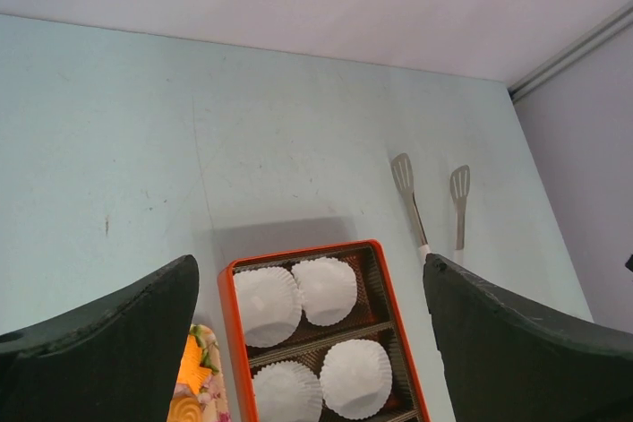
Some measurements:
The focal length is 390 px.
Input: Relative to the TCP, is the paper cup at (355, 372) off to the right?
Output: yes
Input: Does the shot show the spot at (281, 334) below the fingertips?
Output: yes
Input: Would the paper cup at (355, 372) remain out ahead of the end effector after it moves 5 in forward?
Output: no
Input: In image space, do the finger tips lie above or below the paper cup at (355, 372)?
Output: above
